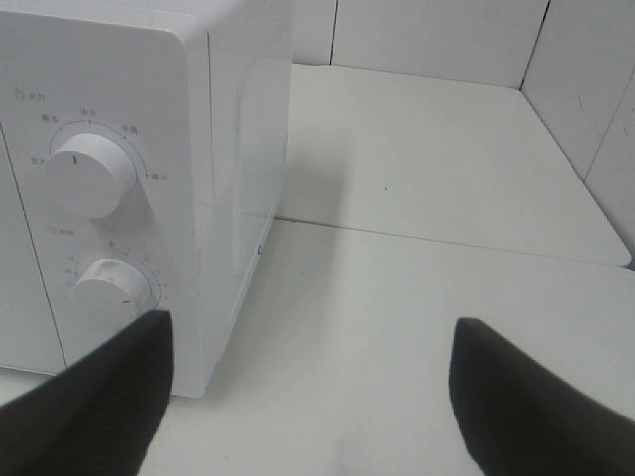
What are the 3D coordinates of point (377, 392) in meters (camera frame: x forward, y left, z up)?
(0.367, -0.044, -0.127)

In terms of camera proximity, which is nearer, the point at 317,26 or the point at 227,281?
the point at 227,281

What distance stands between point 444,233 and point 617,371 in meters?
0.208

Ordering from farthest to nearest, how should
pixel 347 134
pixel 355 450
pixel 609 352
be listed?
pixel 347 134 → pixel 609 352 → pixel 355 450

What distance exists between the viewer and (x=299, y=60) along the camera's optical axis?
1016 mm

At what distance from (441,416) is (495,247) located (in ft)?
0.777

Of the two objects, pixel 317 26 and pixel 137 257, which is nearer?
pixel 137 257

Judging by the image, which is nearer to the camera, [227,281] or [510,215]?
[227,281]

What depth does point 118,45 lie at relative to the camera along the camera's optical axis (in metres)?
0.211

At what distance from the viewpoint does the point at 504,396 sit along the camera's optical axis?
0.094 metres

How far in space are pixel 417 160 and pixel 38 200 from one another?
1.736 feet

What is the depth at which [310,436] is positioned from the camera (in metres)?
0.332

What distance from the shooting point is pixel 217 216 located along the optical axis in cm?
29.6

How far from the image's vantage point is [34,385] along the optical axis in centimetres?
34.5

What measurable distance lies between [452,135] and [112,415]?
2.501ft

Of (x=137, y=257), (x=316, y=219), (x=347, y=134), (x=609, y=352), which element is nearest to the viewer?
(x=137, y=257)

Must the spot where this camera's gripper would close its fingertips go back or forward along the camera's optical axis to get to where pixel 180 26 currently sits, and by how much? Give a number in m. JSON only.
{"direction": "forward", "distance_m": 0.094}

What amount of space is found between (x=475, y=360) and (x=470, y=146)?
694 millimetres

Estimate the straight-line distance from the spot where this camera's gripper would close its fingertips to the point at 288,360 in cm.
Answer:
27.6

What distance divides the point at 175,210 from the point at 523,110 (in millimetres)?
827

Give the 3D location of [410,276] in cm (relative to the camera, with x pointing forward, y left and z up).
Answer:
(48.4, -9.0, -5.5)

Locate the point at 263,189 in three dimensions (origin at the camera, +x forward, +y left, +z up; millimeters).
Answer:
(441, 49, 27)

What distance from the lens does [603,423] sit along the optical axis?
75 mm

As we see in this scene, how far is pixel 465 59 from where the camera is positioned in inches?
38.72

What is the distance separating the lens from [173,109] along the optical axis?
0.737 feet

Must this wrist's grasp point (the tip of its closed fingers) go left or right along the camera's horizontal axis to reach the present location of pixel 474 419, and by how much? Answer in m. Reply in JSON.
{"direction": "right", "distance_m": 0.033}

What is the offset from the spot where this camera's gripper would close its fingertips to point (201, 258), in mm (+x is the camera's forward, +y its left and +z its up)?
(155, 65, 10)
